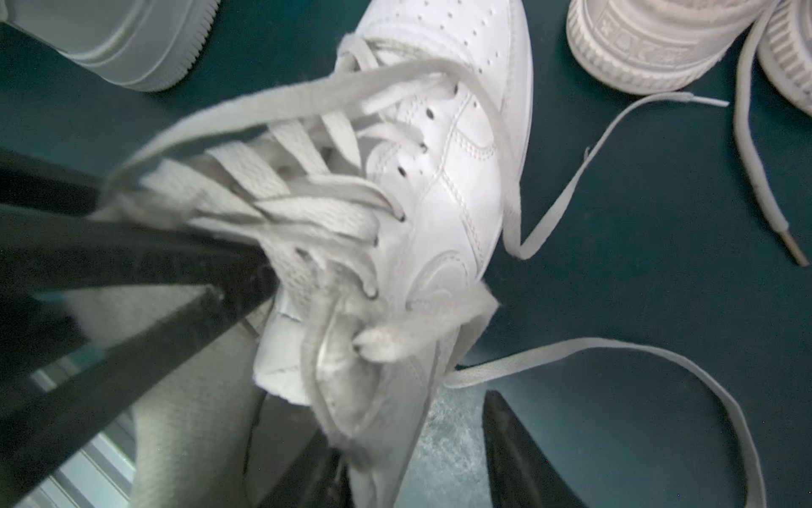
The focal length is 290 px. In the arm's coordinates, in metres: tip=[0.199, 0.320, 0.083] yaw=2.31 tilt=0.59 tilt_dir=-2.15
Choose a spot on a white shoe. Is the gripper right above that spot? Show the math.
White shoe: at (139, 43)
Where the gripper would land: (431, 357)
Gap right in the picture ≈ -0.179 m
Gap up in the picture ≈ 0.178 m
Picture right, in the arm's axes = (cos(yaw), sin(yaw)) = (cos(2.31), sin(2.31)) = (-0.674, 0.739)
Picture up, in the arm's axes = (-sin(yaw), cos(yaw)) = (-0.739, -0.674)
Move = gap right · picture right + gap up · picture up = -0.179 · (-0.674, 0.739) + 0.178 · (-0.739, -0.674) = (-0.011, -0.252) m
New position = tip + move = (0.199, 0.320) + (-0.011, -0.252) = (0.188, 0.068) m
Distance to move = √((-0.011)² + (-0.252)²) = 0.252 m
Lined up (within 0.02 m)? 0.252 ≥ 0.02, so no
